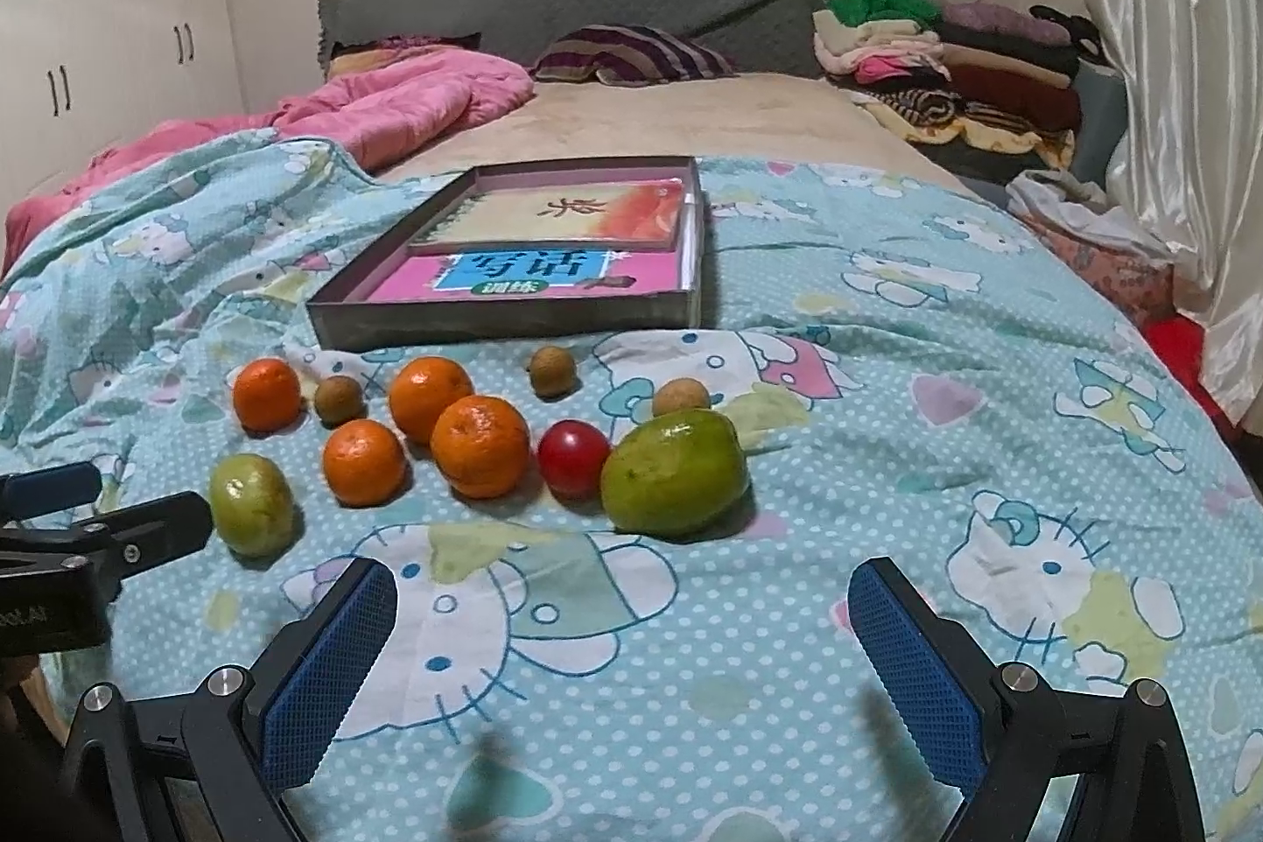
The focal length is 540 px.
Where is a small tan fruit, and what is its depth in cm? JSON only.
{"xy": [678, 395], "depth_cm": 21.1}
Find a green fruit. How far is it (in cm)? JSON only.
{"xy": [678, 470], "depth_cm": 17.5}
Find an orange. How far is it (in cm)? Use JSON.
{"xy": [479, 442], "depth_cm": 19.4}
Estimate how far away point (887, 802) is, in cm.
10.0
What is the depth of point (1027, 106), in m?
1.14
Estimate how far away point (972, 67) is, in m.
1.16
